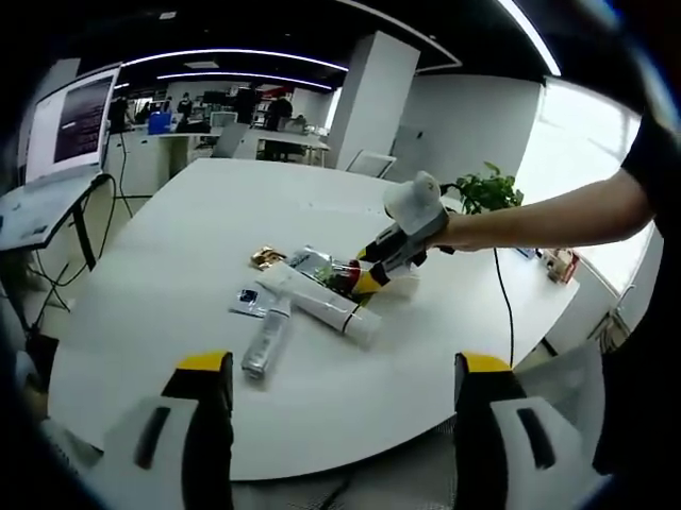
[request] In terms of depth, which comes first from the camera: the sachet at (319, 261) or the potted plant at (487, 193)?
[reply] the sachet
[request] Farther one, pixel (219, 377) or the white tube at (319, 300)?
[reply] the white tube at (319, 300)
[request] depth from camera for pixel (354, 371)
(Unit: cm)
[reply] 24.2 centimetres
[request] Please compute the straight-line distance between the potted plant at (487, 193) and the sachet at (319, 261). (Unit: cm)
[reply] 87.3 centimetres
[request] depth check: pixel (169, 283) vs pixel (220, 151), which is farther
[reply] pixel (220, 151)
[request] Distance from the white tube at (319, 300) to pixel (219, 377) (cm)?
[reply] 22.2 centimetres
